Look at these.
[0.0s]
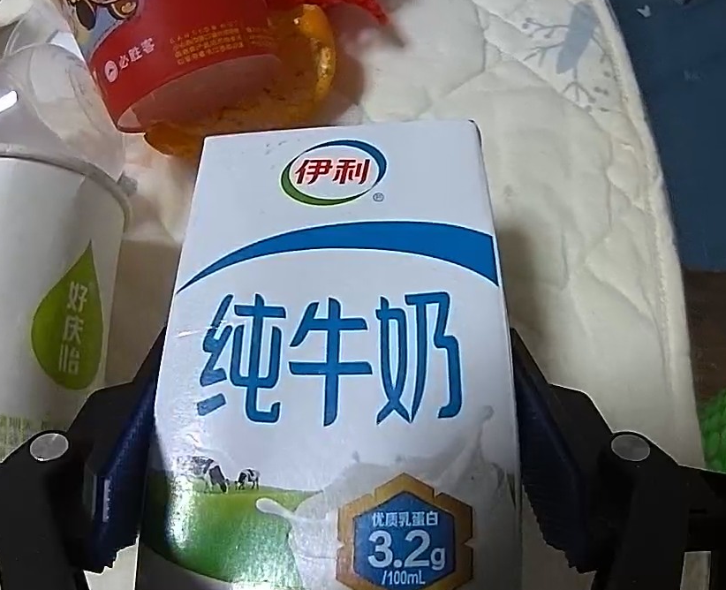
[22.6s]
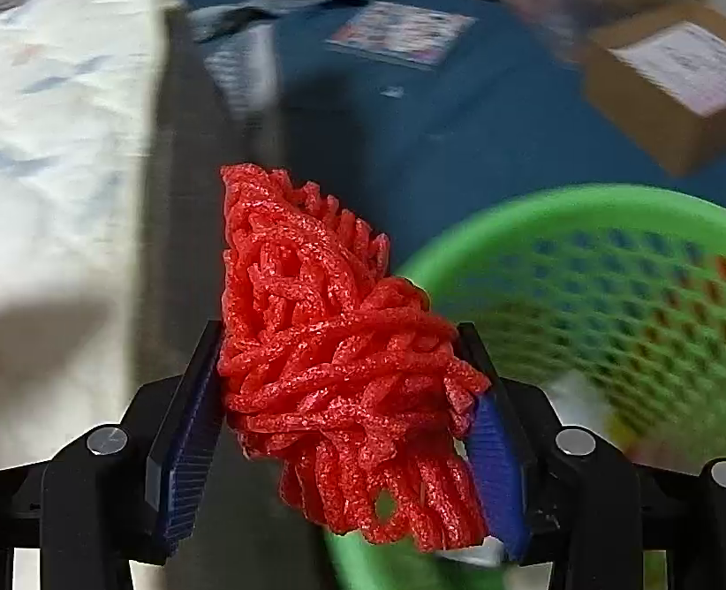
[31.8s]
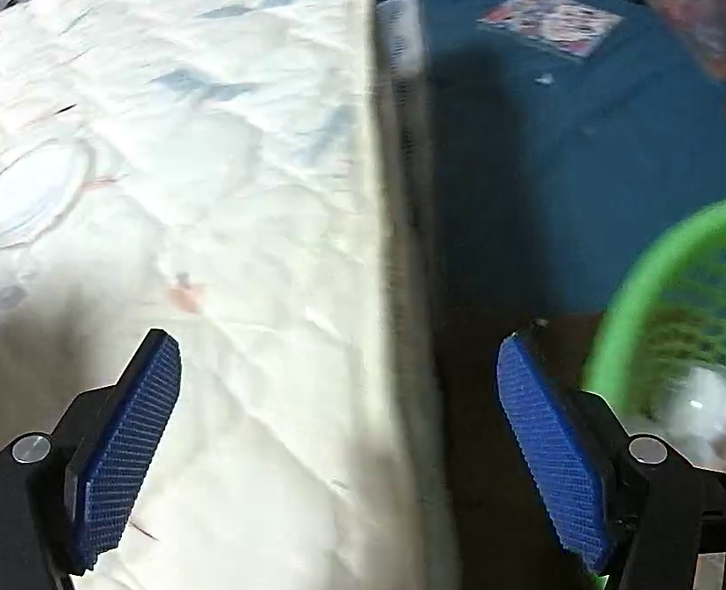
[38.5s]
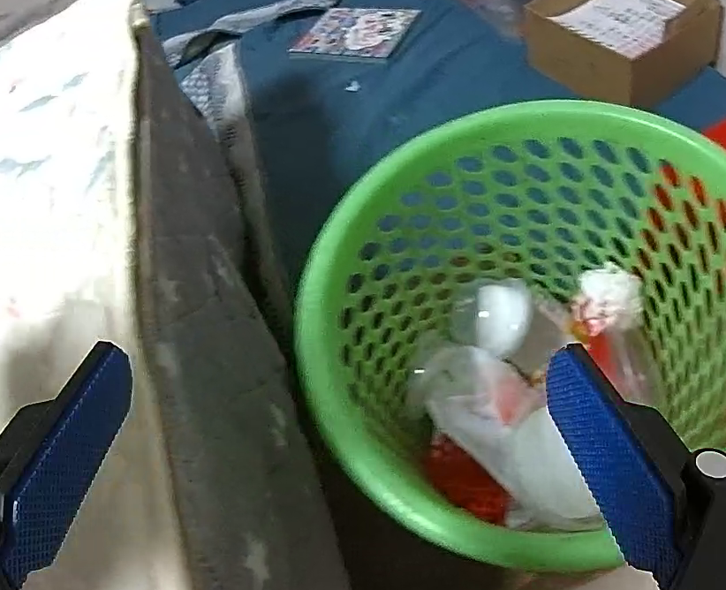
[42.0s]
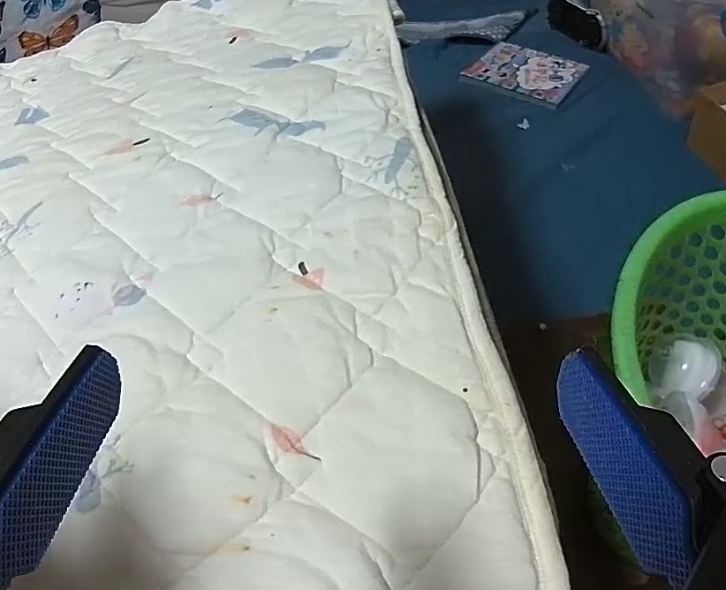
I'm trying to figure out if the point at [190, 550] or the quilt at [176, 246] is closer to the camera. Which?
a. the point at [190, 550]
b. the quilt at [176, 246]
a
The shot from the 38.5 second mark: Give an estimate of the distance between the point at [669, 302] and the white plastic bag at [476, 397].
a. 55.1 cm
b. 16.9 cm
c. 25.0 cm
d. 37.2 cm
b
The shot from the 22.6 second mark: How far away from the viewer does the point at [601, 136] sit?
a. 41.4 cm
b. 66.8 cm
b
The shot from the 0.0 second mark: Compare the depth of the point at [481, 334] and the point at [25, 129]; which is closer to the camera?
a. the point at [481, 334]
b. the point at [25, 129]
a
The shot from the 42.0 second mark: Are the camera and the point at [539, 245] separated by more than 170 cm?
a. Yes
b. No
b
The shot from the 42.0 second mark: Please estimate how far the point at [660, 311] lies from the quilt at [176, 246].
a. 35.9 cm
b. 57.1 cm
a
